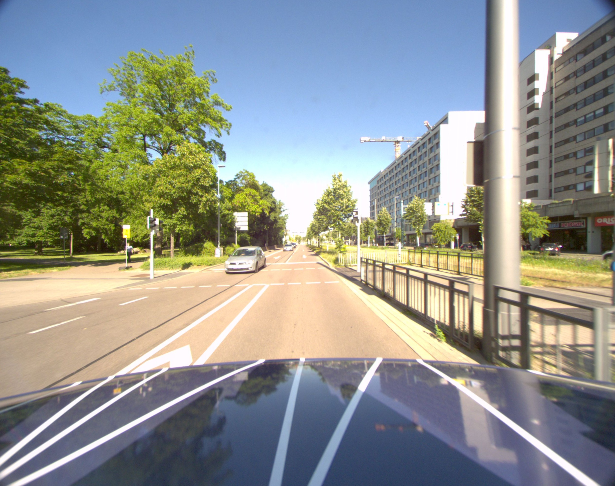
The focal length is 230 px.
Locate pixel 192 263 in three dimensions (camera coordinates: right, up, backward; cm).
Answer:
(-808, -145, -1572)

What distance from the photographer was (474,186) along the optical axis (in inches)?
116

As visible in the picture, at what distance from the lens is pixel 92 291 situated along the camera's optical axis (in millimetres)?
8810

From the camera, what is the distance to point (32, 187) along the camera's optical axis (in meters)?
12.5

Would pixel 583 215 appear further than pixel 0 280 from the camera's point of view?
Yes

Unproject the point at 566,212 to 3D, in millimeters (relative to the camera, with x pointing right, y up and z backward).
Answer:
(33074, 3864, -29989)

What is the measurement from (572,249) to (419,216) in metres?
27.1

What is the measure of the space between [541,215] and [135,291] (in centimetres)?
4699

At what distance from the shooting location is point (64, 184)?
13.8m

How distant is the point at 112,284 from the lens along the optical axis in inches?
400

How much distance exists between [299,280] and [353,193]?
12273 millimetres

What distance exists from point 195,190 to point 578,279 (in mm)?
20810

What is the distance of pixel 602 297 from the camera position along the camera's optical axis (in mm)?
6629

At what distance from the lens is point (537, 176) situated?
44669 millimetres

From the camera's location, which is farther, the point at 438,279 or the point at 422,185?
the point at 422,185

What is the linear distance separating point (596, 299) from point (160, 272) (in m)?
19.0

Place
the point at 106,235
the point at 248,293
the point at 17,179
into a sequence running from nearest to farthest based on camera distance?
the point at 248,293 → the point at 17,179 → the point at 106,235

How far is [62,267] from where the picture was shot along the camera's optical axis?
54.7 ft

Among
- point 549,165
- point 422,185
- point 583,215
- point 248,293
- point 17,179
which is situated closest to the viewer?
point 248,293

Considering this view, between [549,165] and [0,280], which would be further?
[549,165]

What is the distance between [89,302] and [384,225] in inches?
1585

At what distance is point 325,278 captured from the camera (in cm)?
1080

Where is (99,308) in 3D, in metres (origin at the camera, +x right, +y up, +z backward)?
(-5.97, -1.88, -6.38)
